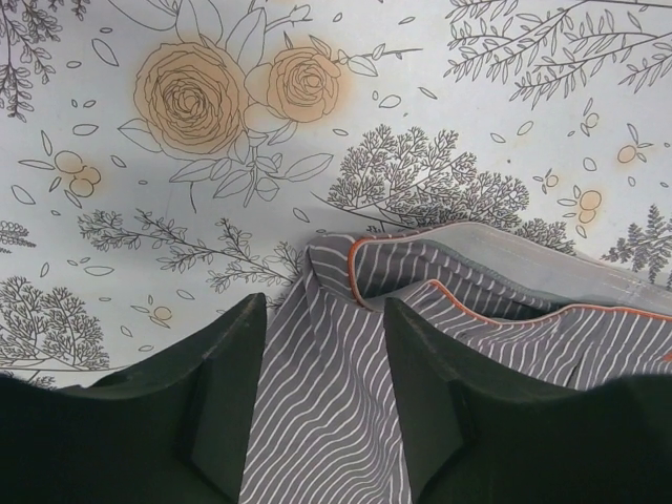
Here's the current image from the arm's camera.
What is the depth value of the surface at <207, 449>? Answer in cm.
Approx. 7.8 centimetres.

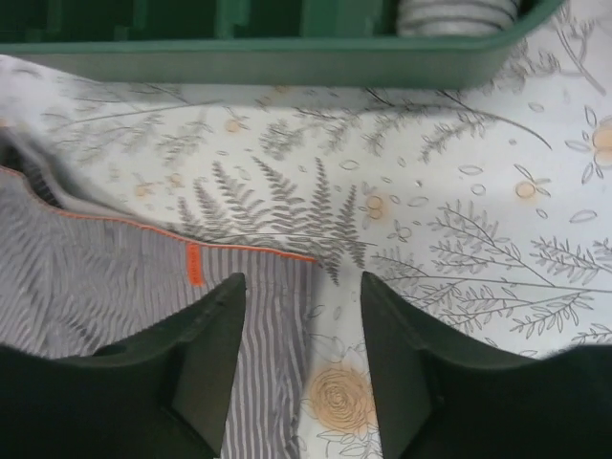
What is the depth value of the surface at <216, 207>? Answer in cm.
Approx. 25.4 centimetres.

